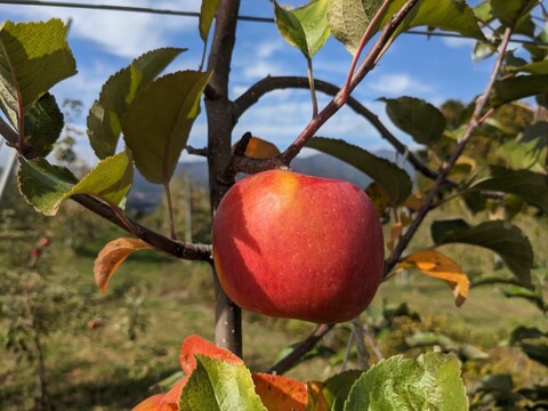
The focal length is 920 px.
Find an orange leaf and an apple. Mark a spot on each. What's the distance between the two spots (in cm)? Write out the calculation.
Orange leaf: at (440, 271), depth ~ 57.7 cm
Apple: at (297, 246), depth ~ 43.9 cm
Gap in the image plane ~ 9.5 cm
Depth gap = 57.7 - 43.9 = 13.8 cm
Total distance = sqrt(gap in the image plane**2 + depth gap**2) = sqrt(9.5**2 + 13.8**2) = 16.8 cm
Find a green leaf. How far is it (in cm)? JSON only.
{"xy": [66, 185], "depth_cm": 43.3}
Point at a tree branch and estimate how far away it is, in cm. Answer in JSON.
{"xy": [451, 160], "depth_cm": 64.0}
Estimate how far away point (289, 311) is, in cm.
44.8
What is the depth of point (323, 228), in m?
0.441
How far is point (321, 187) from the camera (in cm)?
45.4
